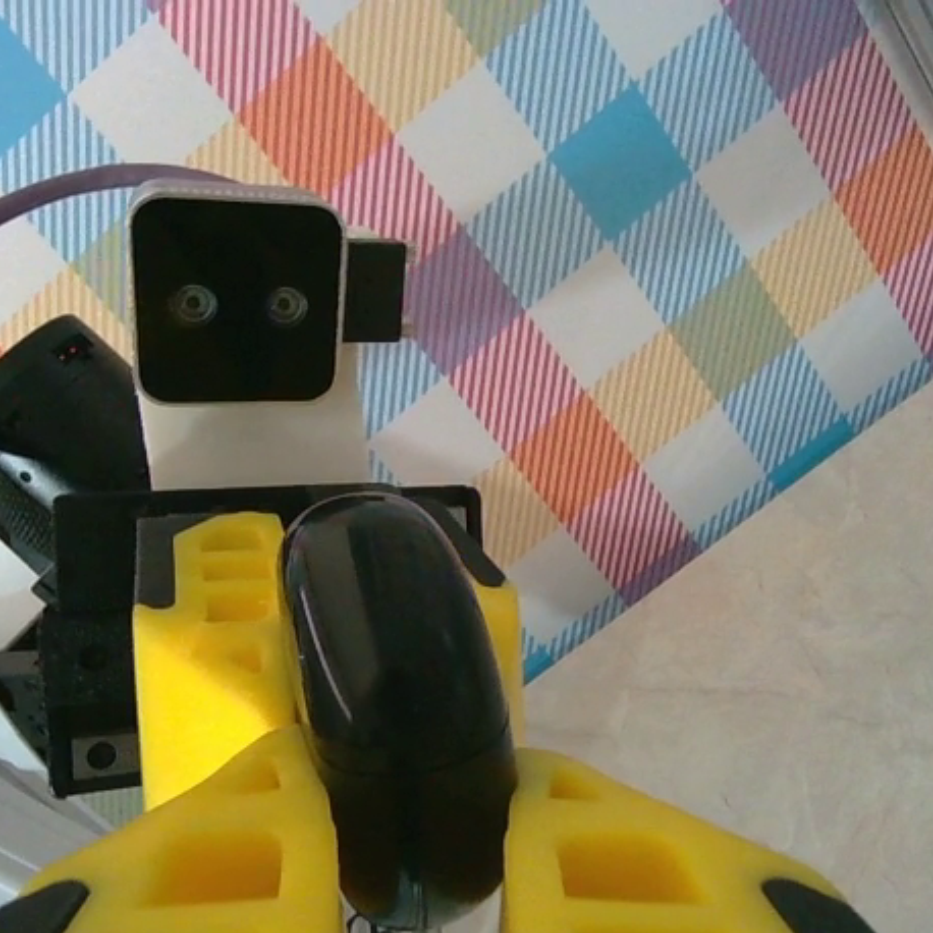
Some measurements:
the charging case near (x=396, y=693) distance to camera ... 2.9 in
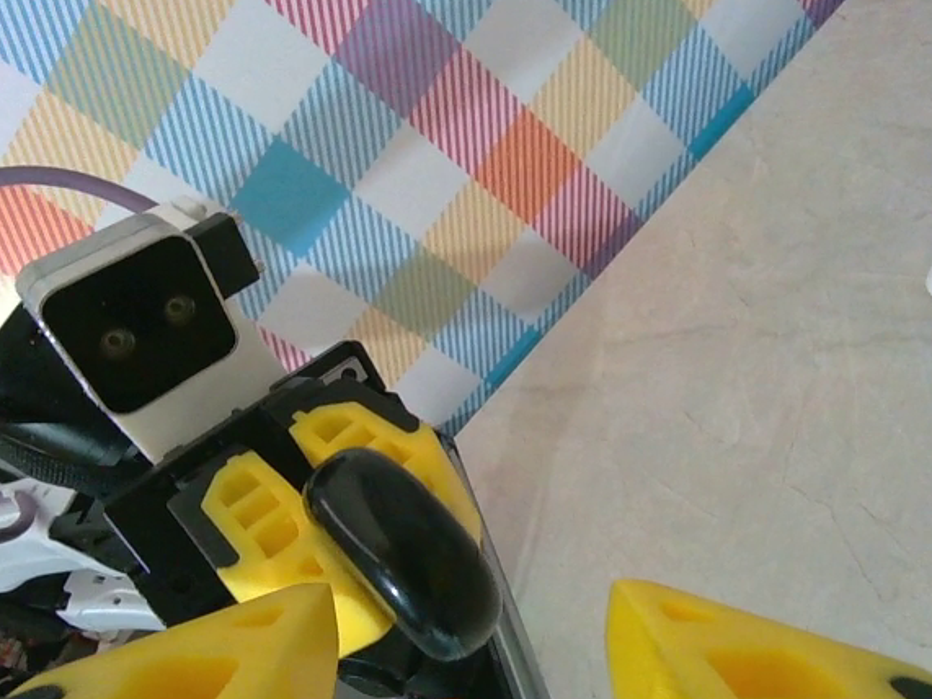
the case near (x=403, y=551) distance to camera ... 4.5 in
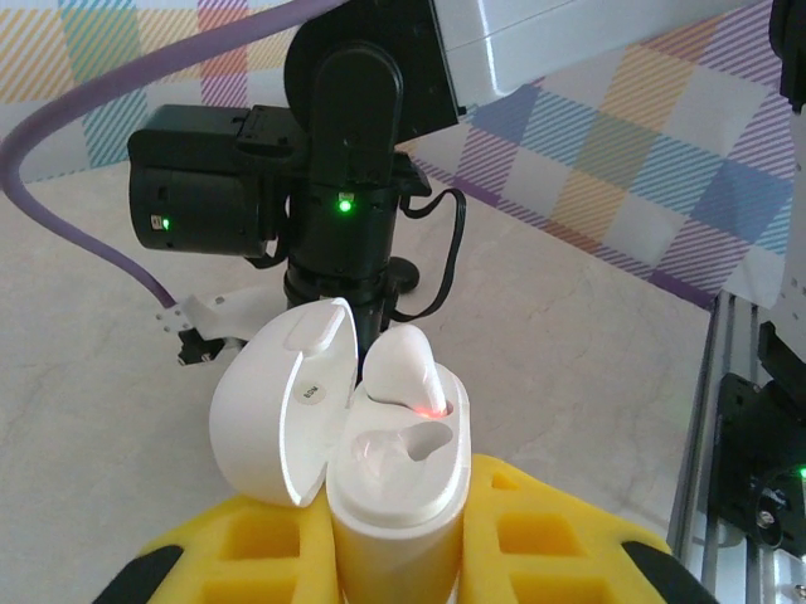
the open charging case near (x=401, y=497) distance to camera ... 2.6 in
